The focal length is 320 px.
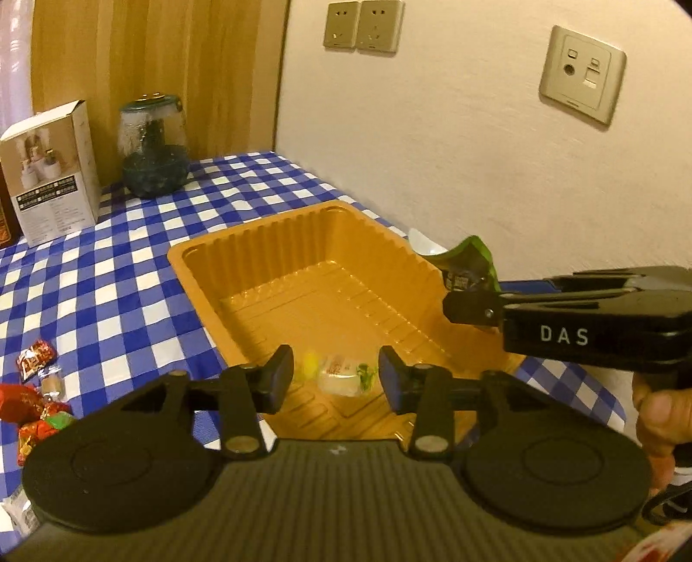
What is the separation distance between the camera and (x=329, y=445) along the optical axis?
61 mm

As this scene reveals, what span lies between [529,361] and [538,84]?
299 mm

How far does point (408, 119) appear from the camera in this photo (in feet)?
1.320

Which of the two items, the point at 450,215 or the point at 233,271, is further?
the point at 450,215

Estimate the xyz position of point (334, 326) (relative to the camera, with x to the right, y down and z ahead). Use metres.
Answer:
(-0.001, 0.052, 0.313)

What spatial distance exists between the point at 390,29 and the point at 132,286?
474 mm

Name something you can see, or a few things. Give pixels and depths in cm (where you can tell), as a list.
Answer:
- small clear-wrapped candy [339, 378]
- dark green glass jar [153, 147]
- green packet [469, 260]: 16.5 cm
- wall [475, 151]: 34.2 cm
- blue-and-white checked cloth [108, 281]: 31.4 cm
- white box [52, 173]

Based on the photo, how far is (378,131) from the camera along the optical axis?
0.452 meters

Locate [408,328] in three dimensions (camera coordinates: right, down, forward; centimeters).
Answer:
(7.5, 5.7, 32.1)

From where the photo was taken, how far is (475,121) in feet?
1.070

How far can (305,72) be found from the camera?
534mm

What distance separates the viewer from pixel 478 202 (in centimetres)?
36.3

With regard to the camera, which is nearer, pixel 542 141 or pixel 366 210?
pixel 542 141

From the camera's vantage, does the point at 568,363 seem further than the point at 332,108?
No

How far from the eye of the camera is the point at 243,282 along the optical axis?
1.079 feet

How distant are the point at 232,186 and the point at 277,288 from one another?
0.901 feet

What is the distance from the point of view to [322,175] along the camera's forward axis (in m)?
0.593

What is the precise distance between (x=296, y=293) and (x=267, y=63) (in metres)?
0.513
